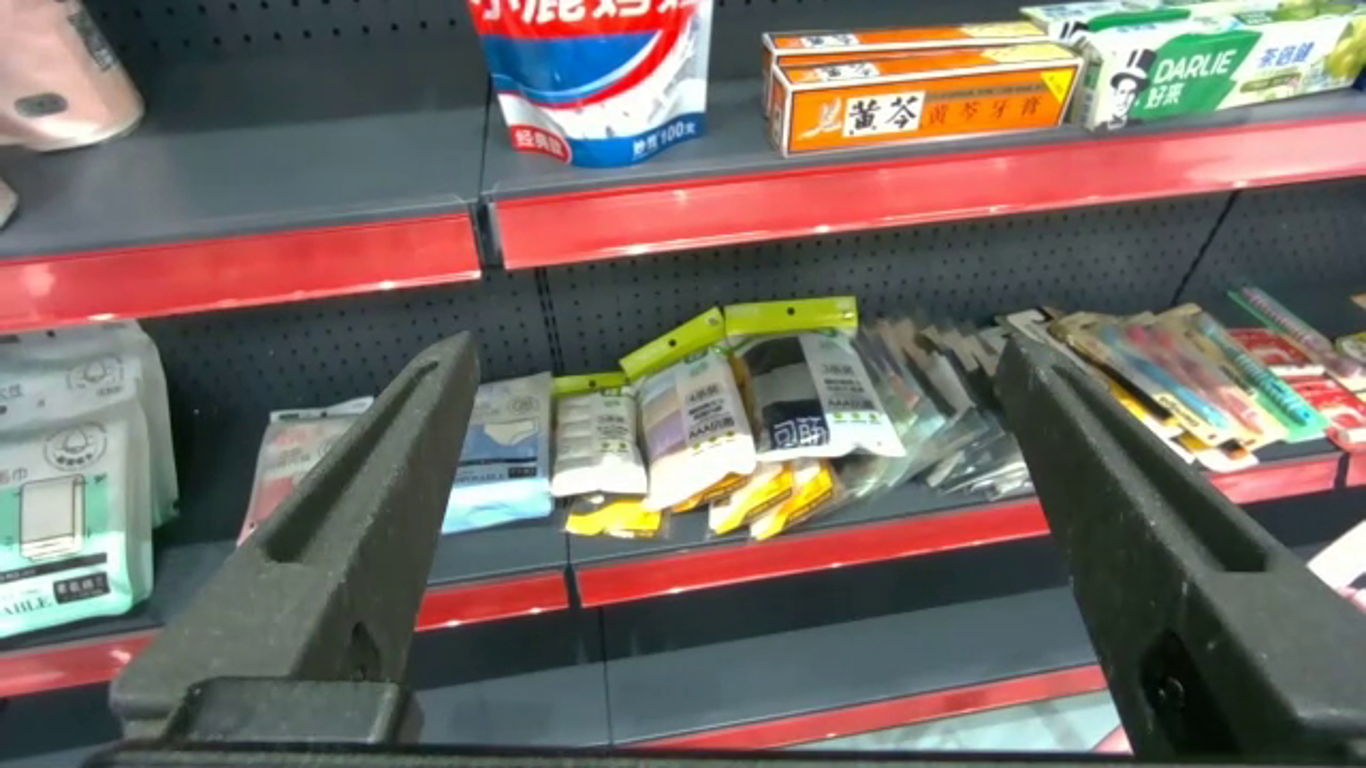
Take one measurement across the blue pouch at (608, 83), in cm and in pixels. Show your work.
Actual span ≈ 12.9 cm
Edges: (491, 83), (707, 83)
Apparent span = 707 - 491 = 216 px
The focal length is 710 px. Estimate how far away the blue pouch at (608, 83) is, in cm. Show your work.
Distance from the camera = focal length · actual span / apparent span = 710 · 12.9 / 216 = 42.4 cm
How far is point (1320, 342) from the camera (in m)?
0.93
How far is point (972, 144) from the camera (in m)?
0.44
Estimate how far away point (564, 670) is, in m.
1.00
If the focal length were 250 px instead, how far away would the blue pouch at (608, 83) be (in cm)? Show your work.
Distance from the camera = focal length · actual span / apparent span = 250 · 12.9 / 216 = 14.9 cm
